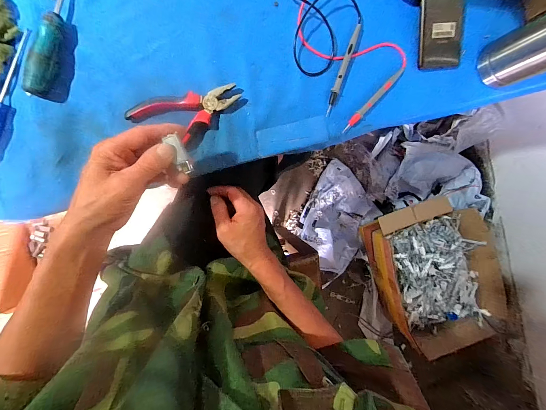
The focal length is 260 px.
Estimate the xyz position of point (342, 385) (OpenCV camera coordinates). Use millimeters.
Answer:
(62, 160, 236)

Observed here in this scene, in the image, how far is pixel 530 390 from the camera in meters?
0.962

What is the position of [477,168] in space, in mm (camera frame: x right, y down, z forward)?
(672, -119, 871)

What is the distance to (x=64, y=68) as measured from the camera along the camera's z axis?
0.362 m

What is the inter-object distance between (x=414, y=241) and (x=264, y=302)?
0.717 metres

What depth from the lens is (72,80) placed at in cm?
37.0

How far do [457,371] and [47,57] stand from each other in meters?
1.661

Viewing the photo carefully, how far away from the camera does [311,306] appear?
1.381 ft

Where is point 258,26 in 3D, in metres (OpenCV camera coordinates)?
(-0.022, -0.272, 0.403)

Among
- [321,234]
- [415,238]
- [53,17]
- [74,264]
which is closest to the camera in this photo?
[74,264]

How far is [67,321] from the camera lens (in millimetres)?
294

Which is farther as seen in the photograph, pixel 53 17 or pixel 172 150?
pixel 53 17

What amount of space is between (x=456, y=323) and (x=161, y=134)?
44.92 inches

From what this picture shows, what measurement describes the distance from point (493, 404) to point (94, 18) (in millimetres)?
1714

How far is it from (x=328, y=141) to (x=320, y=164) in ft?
2.163

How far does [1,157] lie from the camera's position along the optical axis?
14.27 inches

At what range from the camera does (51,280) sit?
278mm

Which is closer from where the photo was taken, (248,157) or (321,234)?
(248,157)

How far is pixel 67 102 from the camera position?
36.8 cm

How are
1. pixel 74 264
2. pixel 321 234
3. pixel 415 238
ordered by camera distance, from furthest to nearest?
1. pixel 321 234
2. pixel 415 238
3. pixel 74 264

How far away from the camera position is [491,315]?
3.155ft

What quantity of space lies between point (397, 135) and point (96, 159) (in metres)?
0.948
